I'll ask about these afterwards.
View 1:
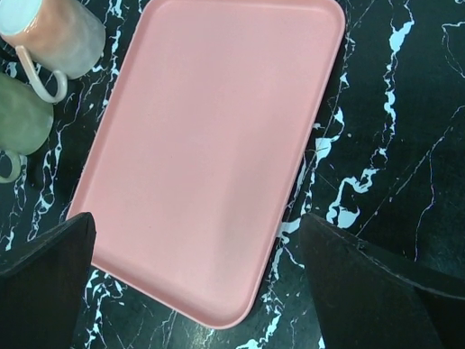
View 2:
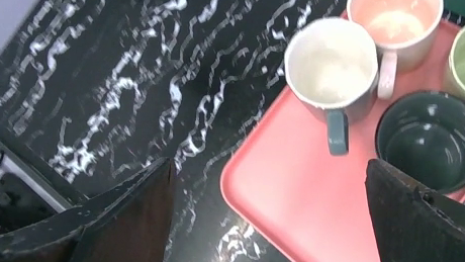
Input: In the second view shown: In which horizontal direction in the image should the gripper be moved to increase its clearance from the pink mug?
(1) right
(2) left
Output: (2)
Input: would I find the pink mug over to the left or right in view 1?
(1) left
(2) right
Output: (1)
